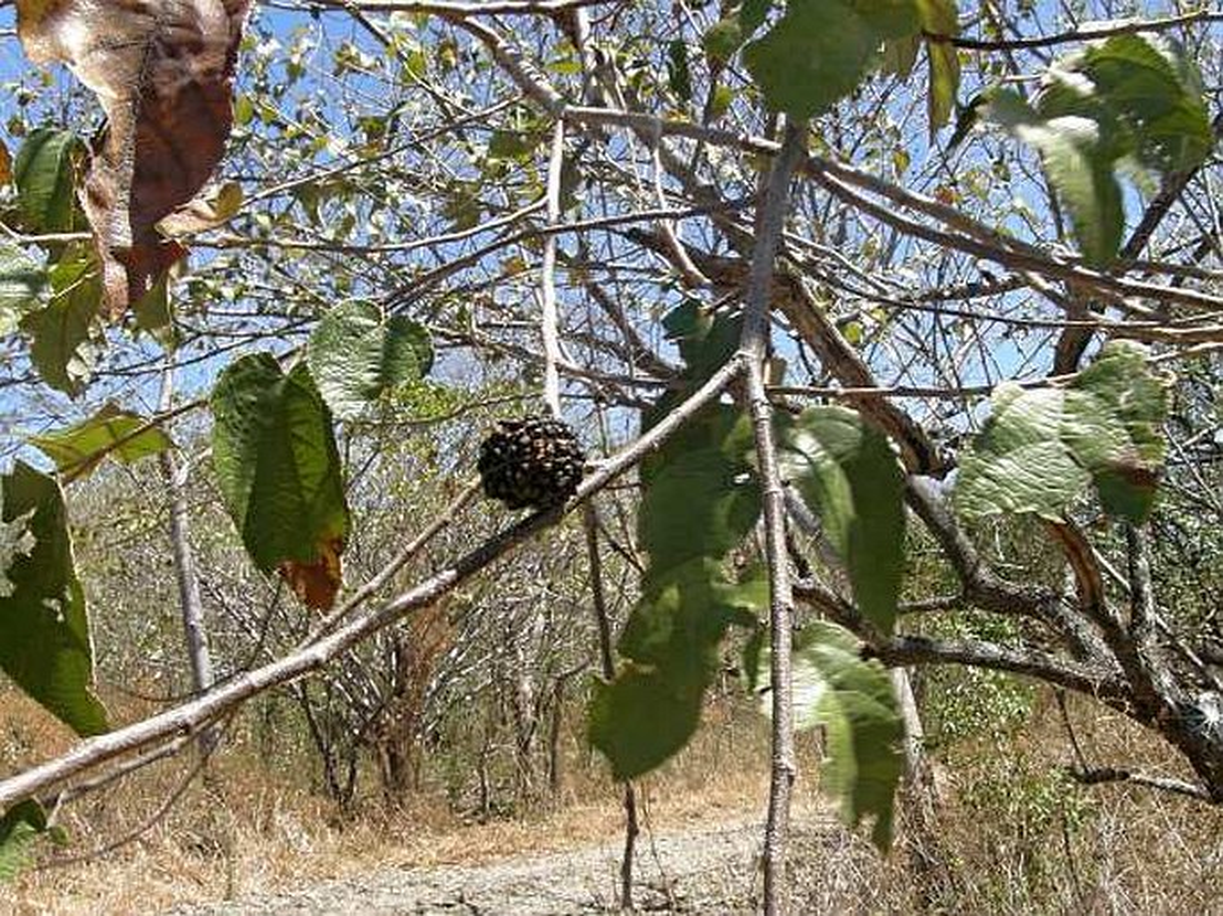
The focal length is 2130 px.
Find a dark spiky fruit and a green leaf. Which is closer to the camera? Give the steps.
Dark spiky fruit: at (531, 463), depth ≈ 50.9 cm
Green leaf: at (281, 470), depth ≈ 56.6 cm
Compare the depths: 50.9 < 56.6
Closer to the camera: dark spiky fruit
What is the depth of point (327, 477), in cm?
56.8
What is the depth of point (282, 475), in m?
0.565
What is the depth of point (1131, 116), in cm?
60.2
